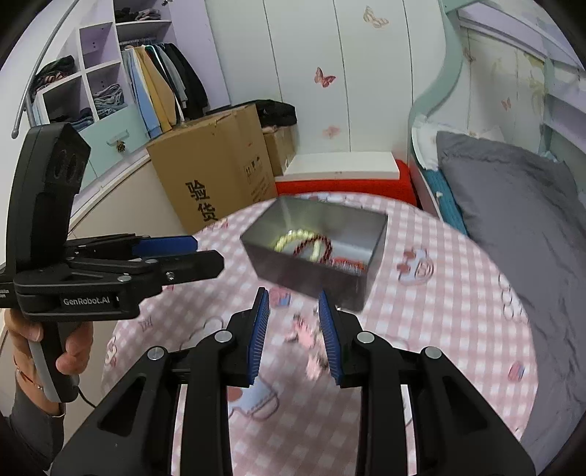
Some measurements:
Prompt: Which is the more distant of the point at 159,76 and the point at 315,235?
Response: point at 159,76

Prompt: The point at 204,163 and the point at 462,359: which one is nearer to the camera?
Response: point at 462,359

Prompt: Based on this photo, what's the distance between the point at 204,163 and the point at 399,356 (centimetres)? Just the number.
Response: 89.1

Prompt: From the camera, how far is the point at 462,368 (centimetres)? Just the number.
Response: 14.5

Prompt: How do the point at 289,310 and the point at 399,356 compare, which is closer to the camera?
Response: point at 399,356

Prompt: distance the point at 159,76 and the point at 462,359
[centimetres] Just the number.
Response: 143.2

